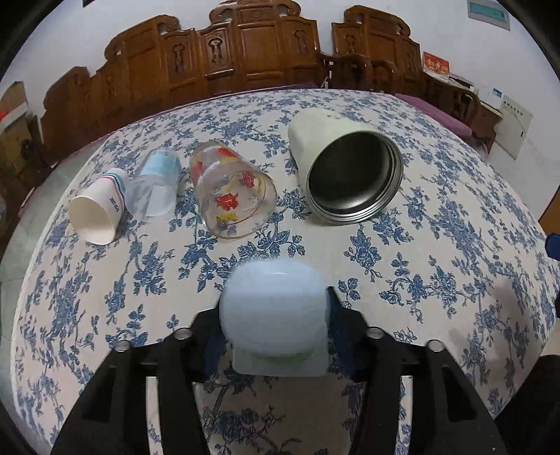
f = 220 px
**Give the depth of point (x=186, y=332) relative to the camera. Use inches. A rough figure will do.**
3 in, roughly.

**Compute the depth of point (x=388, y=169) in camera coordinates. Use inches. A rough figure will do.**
That's 7 in.

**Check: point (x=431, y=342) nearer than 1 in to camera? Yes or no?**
No

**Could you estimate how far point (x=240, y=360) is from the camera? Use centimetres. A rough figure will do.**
Somewhere near 12 cm.

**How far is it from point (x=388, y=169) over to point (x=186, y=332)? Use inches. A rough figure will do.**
Somewhere around 8 in.

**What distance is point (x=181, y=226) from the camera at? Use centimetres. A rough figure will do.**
21 cm or so.

